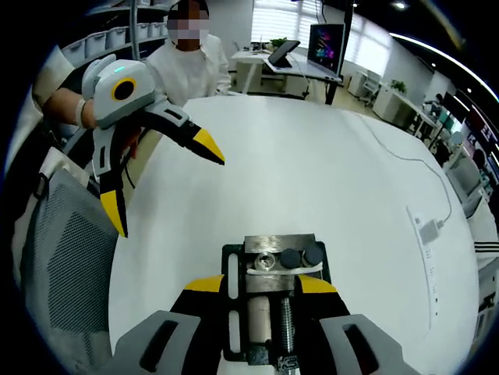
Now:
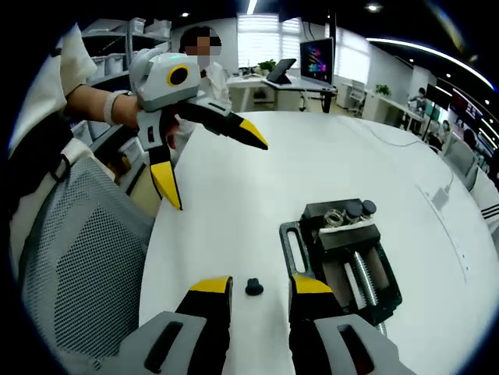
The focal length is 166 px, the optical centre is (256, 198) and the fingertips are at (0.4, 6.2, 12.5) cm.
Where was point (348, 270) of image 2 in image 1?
[272, 312]
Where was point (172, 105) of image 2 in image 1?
[127, 117]
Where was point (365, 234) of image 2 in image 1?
[297, 284]
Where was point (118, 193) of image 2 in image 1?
[90, 198]
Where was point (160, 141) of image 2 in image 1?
[108, 166]
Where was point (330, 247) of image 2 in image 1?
[253, 290]
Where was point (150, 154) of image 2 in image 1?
[101, 180]
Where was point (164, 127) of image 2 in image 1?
[121, 142]
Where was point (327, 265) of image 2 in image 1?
[252, 302]
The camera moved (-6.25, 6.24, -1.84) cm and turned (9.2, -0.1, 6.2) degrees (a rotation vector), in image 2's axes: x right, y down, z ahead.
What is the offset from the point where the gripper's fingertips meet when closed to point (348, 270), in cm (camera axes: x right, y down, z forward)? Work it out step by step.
Same point in image 1: (272, 312)
Lens distortion: too large to triangulate
Estimated depth ≈ 13.8 cm
Right of the camera ≈ 9.3 cm
Down from the camera ≈ 7.4 cm
Offset = (right, down, depth) − fingertips = (9.3, 7.4, 13.8) − (0.4, 6.2, 12.5) = (8.9, 1.2, 1.3) cm
If I closed now, would that point be between the fingertips? no
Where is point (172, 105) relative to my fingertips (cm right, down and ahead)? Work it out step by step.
Same point in image 1: (127, 117)
Lens distortion: significant, but it mostly cancels in the depth
Corrected for the turn = (127, 117) rotated by (-9.2, 0.1, -6.2) degrees = (128, 161)
Disparity in y = 161 − 105 = 56 px
Pixels from centre = 161 − 198 = -37 px
Depth = (focal length × move down − pixels from centre × move ahead) / disparity = (166 × 6.24 − (-37) × (-1.84)) / 56 = (1035.84 − 68.08) / 56 = 967.76 / 56 = 17.3 cm
Right of the camera ≈ -11.0 cm
Down from the camera ≈ -12.1 cm
Offset = (right, down, depth) − fingertips = (-11.0, -12.1, 17.3) − (0.4, 6.2, 12.5) = (-11.4, -18.3, 4.8) cm
If I closed now, would that point be between the fingertips? no
